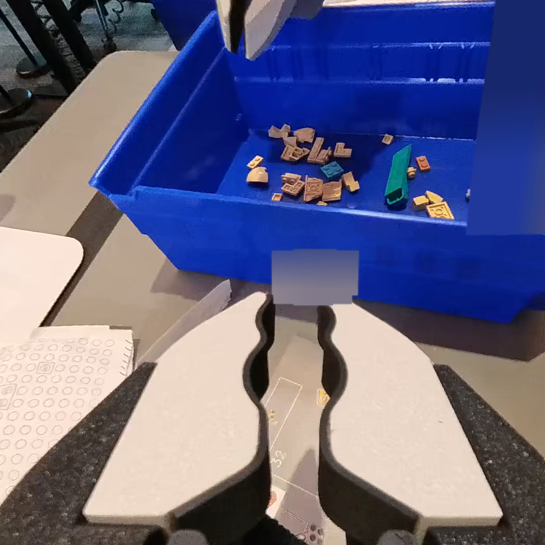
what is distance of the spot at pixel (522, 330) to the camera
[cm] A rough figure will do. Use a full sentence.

Relative to the camera, the spot at pixel (522, 330) sits at a depth of 26cm.

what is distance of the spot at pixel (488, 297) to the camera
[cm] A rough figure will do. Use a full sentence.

Relative to the camera, the spot at pixel (488, 297) sits at a depth of 24cm.

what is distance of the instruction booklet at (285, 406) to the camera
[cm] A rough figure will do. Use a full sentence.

Relative to the camera, the instruction booklet at (285, 406) sits at a depth of 26cm.

